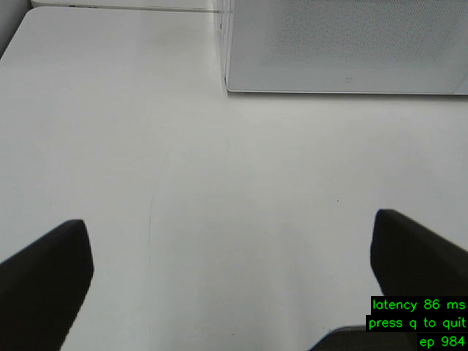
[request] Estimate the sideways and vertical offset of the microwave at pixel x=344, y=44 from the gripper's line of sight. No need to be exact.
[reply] right: 154 mm, then up: 44 mm
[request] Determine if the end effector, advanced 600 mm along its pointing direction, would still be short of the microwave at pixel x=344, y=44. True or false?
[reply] false
